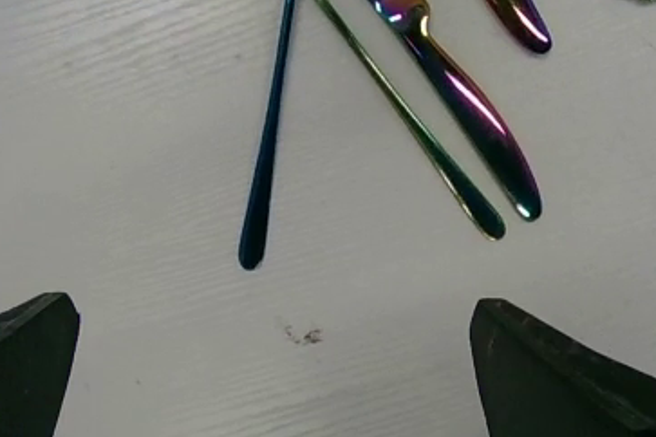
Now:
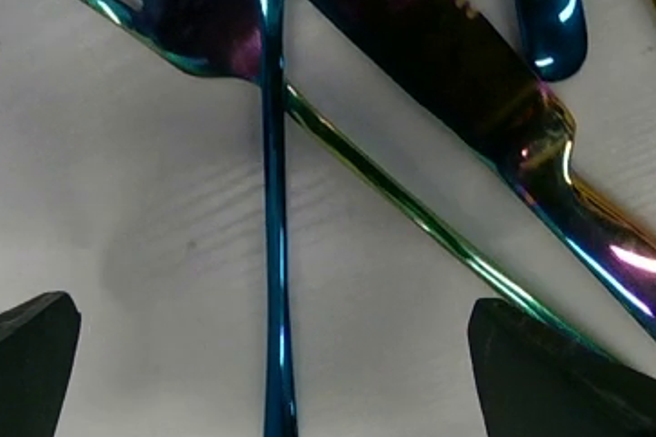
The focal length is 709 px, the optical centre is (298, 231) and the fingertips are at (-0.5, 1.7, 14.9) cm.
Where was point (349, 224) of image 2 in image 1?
[322, 53]
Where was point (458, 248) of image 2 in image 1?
[373, 70]
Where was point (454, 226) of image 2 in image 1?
[372, 56]
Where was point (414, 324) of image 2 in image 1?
[349, 122]
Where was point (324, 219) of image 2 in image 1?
[310, 48]
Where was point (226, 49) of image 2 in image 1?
out of view
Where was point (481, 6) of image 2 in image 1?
out of view
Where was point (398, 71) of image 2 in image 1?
out of view
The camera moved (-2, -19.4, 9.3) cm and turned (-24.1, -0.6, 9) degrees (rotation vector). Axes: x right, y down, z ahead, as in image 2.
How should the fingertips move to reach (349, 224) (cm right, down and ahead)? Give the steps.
Match in image 1: (322, 53)
Lens distortion: small
With the camera's turn undone = (322, 53) rotated by (24.1, 0.6, -9) degrees = (274, -328)
Parallax in y = -328 − 224 = -552 px
Pixels from centre = -328 − 231 = -559 px
Depth = (focal length × move down − pixels from centre × move ahead) / parallax = (709 × (-19.4) − (-559) × 9.3) / (-552) = (-13754.6 − (-5198.7)) / (-552) = -8555.9 / (-552) = 15.5 cm
Right of the camera = (x − centre x) × depth / focal length = (349 − 298) × 15.5 / 709 = 1.1 cm
Down from the camera = (y − centre y) × depth / focal length = (224 − 231) × 15.5 / 709 = -0.2 cm
From the fingertips = (right, down, depth) − fingertips = (1.1, -0.2, 15.5) − (-0.5, 1.7, 14.9) = (1.6, -1.9, 0.6) cm
If I closed now, would that point be between the fingertips? no
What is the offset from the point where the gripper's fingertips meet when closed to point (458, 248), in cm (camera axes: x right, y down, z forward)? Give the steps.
Match in image 1: (373, 70)
Lens distortion: small
With the camera's turn undone = (373, 70) rotated by (24.1, 0.6, -9) degrees = (339, -314)
Parallax in y = -314 − 248 = -562 px
Pixels from centre = -314 − 231 = -545 px
Depth = (focal length × move down − pixels from centre × move ahead) / parallax = (709 × (-19.4) − (-545) × 9.3) / (-562) = (-13754.6 − (-5068.5)) / (-562) = -8686.1 / (-562) = 15.5 cm
Right of the camera = (x − centre x) × depth / focal length = (458 − 298) × 15.5 / 709 = 3.5 cm
Down from the camera = (y − centre y) × depth / focal length = (248 − 231) × 15.5 / 709 = 0.4 cm
From the fingertips = (right, down, depth) − fingertips = (3.5, 0.4, 15.5) − (-0.5, 1.7, 14.9) = (4.0, -1.3, 0.6) cm
If I closed now, would that point be between the fingertips? maybe
